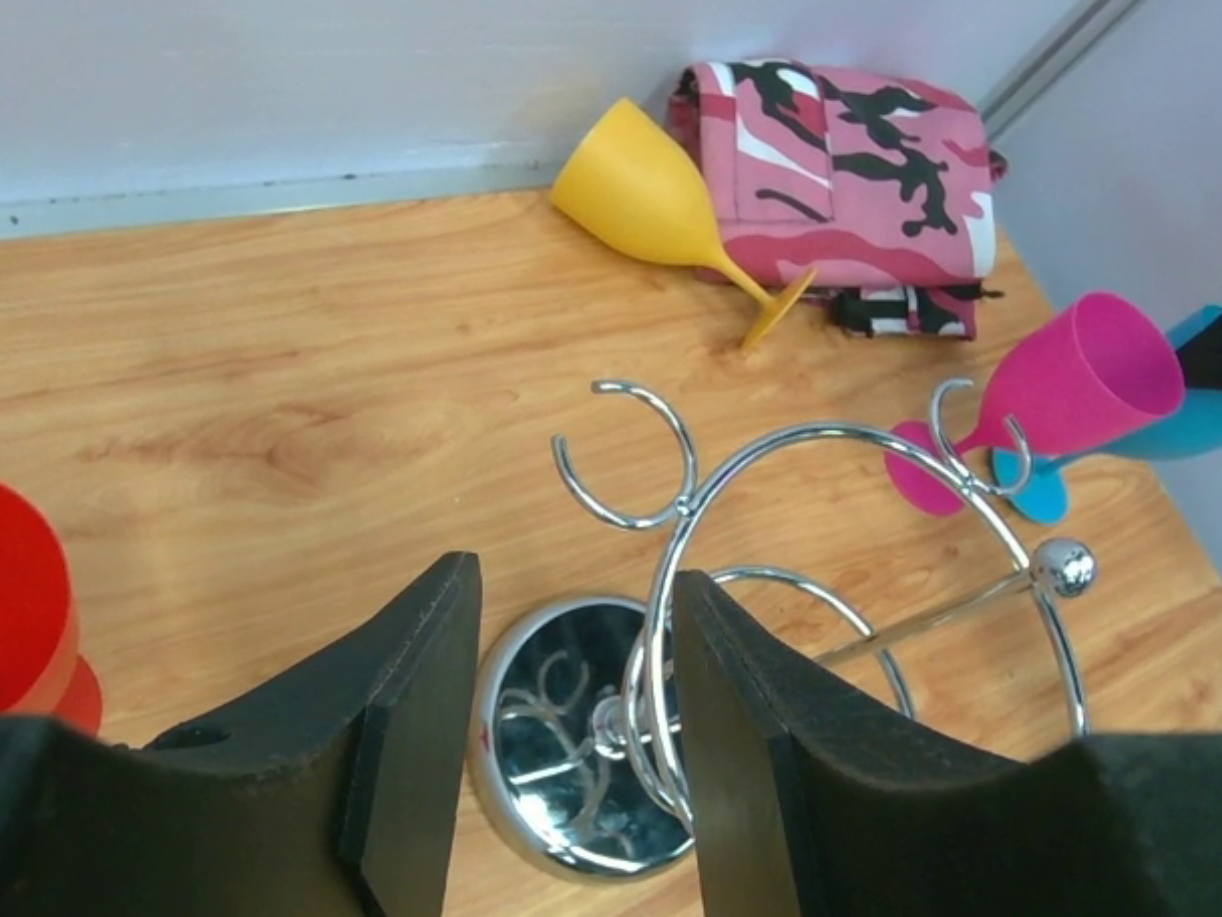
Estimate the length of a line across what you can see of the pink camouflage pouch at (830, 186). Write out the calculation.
True span ≈ 17.5 cm
Edge pixels: (822, 298), (839, 69)
Apparent span = √((839 − 822)² + (298 − 69)²) = 230 px
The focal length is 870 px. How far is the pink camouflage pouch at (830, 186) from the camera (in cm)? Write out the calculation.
Depth = focal length × true span / apparent span = 870 × 17.5 / 230 = 66.2 cm
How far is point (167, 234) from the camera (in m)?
0.484
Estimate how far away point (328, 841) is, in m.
0.061
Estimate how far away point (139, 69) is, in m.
0.434
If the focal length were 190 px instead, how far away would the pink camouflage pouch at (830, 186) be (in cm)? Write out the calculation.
Depth = focal length × true span / apparent span = 190 × 17.5 / 230 = 14.5 cm
